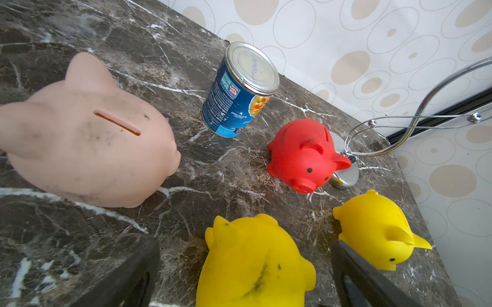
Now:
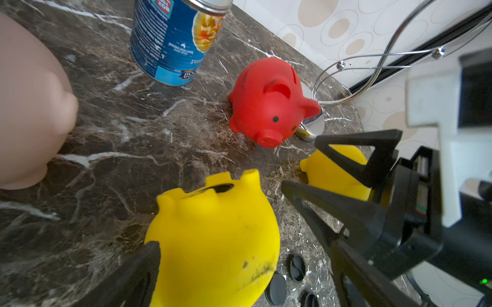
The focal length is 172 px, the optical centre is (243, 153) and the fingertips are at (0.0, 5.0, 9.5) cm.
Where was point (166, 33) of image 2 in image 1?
[231, 106]
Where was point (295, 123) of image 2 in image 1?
[327, 175]
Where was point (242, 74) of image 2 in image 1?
[282, 131]
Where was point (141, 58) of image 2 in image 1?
[208, 119]
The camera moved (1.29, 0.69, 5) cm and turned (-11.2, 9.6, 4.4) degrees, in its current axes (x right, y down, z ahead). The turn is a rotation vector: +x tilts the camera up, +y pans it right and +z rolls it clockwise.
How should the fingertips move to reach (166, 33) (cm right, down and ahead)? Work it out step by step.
Match in image 1: (231, 106)
Lens distortion: small, but non-square pixels can throw off triangulation
Estimated depth ~ 16.9 cm
Right of the camera ~ -7.6 cm
Down from the camera ~ -11.1 cm
From the fingertips = (right, down, depth) - fingertips = (-7.6, -11.1, 16.9) - (0.0, 5.0, 9.5) = (-7.6, -16.1, 7.4) cm
If I closed now, would that point be between the fingertips? no
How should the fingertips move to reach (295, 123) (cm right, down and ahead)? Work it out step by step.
Match in image 1: (327, 175)
Lens distortion: small, but non-square pixels can throw off triangulation
Estimated depth ~ 22.9 cm
Right of the camera ~ 6.8 cm
Down from the camera ~ -3.7 cm
From the fingertips = (right, down, depth) - fingertips = (6.8, -3.7, 22.9) - (0.0, 5.0, 9.5) = (6.8, -8.7, 13.4) cm
If I closed now, would that point be between the fingertips? no
